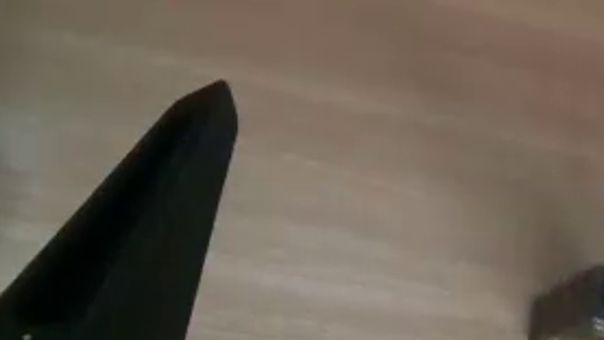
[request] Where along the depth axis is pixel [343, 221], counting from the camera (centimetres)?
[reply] 47.9 cm.
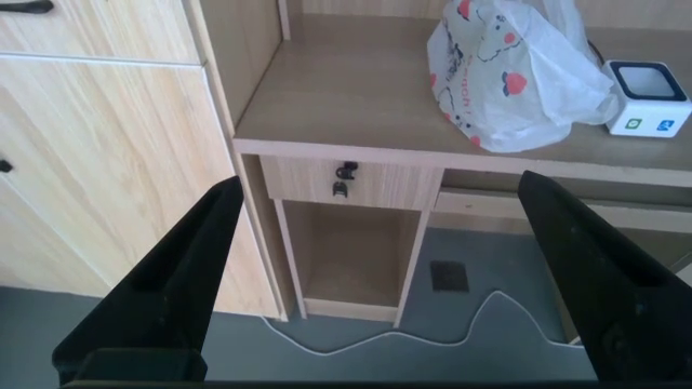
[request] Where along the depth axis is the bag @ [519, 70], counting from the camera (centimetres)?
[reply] 40.3 cm.
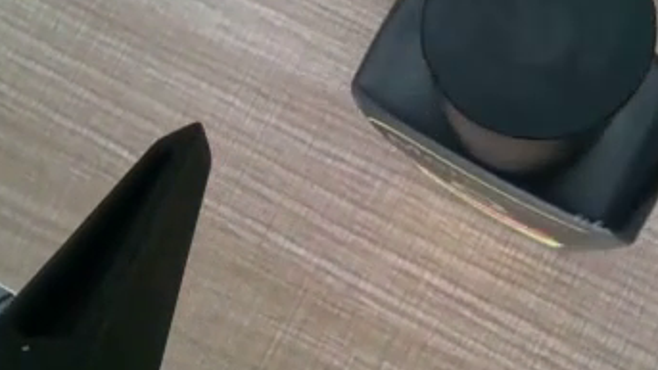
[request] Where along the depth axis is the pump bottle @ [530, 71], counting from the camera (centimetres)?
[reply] 7.9 cm.
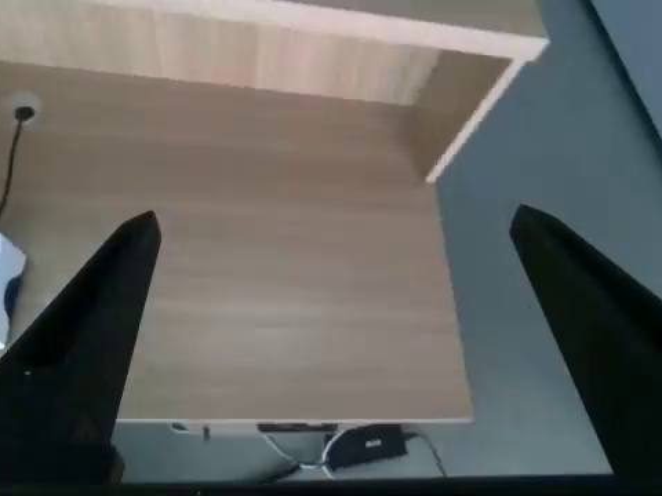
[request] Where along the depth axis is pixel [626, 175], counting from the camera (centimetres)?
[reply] 185.8 cm.
